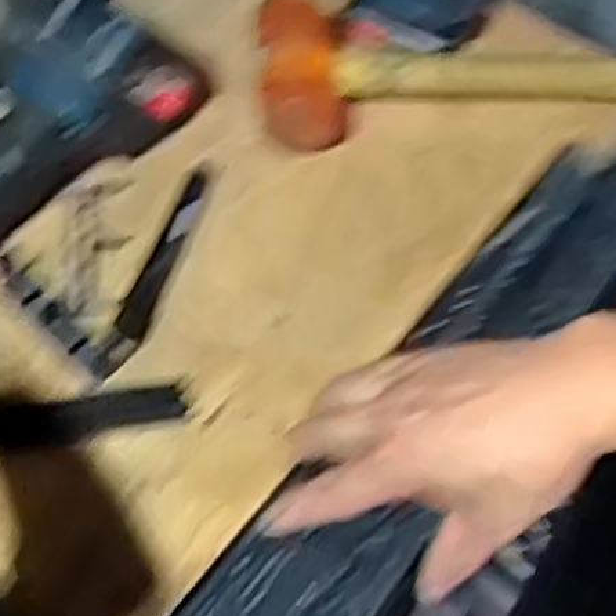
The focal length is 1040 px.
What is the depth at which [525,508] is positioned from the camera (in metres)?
0.476

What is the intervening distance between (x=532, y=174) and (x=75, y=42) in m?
0.321

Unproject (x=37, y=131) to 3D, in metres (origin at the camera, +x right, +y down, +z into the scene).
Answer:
(-0.163, -0.106, 0.615)

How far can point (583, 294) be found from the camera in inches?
23.84

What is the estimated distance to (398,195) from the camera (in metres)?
0.713

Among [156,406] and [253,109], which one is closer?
[156,406]

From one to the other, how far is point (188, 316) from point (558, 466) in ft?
0.854

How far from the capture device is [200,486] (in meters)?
0.592

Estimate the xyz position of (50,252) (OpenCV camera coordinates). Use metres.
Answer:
(-0.166, -0.036, 0.659)

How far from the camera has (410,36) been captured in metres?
0.751

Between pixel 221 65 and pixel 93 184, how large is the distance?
15.4 cm

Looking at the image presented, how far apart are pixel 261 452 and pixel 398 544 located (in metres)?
0.116

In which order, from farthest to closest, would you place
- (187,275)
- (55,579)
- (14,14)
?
(14,14), (187,275), (55,579)

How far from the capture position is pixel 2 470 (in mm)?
581

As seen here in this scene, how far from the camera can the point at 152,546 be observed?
0.575m

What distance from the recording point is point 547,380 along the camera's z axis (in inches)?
18.15

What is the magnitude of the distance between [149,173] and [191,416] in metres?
0.175

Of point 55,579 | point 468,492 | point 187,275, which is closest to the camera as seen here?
point 468,492

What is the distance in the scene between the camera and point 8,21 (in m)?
0.734

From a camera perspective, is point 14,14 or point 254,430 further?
point 14,14

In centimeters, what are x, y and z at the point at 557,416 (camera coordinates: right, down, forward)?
(10.8, 4.7, 46.1)

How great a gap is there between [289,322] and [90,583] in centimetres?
20.0

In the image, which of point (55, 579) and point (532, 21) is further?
point (532, 21)
